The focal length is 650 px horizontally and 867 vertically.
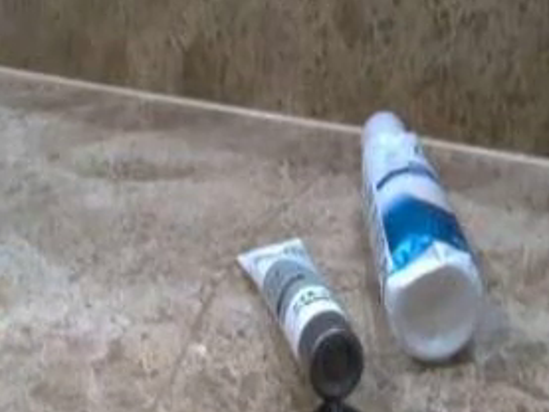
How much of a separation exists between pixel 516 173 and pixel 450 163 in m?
0.037

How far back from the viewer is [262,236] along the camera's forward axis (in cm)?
34.1

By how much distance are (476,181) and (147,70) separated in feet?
0.873

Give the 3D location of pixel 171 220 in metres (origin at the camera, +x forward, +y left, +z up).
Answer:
(0.364, 0.057, -0.007)

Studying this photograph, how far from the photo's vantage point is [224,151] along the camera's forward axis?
423 millimetres

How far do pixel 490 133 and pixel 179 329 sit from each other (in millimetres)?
201

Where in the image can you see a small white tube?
(302, 309)

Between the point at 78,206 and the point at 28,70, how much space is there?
0.232 m

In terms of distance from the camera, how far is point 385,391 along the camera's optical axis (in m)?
0.249

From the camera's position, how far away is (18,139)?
0.476 meters

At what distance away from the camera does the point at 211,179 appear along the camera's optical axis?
15.62 inches

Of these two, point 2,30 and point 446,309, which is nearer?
point 446,309

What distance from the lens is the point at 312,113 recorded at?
17.12 inches

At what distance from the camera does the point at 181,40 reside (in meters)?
0.479

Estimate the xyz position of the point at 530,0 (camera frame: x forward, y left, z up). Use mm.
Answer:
(340, -136, 82)

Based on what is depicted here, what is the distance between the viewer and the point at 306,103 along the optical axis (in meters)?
0.435

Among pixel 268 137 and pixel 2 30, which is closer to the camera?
pixel 268 137

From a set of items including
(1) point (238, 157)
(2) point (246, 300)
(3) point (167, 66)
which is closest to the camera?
(2) point (246, 300)
